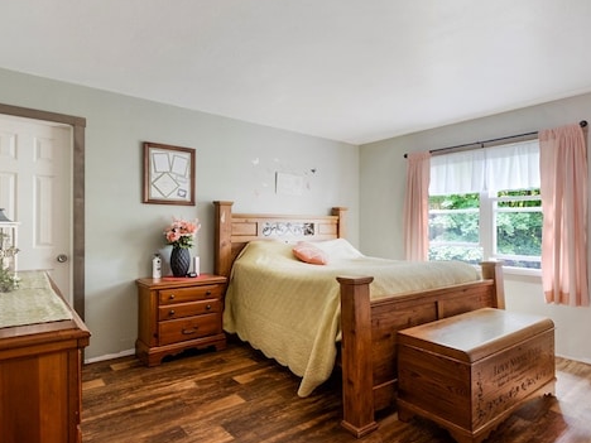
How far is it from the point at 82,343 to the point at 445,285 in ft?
7.62

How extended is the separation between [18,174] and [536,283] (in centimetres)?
462

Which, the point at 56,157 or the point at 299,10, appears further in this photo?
the point at 56,157

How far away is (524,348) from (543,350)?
284mm

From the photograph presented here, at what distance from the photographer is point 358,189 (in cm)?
520

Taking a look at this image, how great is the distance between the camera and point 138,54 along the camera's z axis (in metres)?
2.69

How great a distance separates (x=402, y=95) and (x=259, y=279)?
2114 mm

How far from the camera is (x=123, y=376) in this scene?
2953 millimetres

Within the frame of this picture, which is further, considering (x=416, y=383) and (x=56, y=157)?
(x=56, y=157)

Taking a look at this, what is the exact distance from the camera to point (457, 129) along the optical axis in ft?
13.0

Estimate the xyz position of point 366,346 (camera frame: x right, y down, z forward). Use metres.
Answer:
(0.42, 0.73, 2.03)

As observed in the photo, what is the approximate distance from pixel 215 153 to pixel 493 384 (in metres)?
3.29

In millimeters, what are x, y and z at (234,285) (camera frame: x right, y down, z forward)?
(-608, 667, 3754)

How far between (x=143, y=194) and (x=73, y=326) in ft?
8.74

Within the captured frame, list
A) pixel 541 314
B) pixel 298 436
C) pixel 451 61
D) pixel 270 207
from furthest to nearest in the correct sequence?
1. pixel 270 207
2. pixel 541 314
3. pixel 451 61
4. pixel 298 436

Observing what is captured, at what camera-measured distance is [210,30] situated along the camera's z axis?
90.9 inches

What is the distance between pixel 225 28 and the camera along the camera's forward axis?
2270mm

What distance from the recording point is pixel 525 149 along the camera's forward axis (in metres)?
3.31

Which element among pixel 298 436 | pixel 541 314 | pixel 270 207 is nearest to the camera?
pixel 298 436

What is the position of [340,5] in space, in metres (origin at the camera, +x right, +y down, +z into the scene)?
(0.25, -1.16, 1.97)

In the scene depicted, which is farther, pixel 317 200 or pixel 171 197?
pixel 317 200

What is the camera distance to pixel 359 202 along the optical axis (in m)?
5.20

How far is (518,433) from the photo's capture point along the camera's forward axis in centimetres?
190
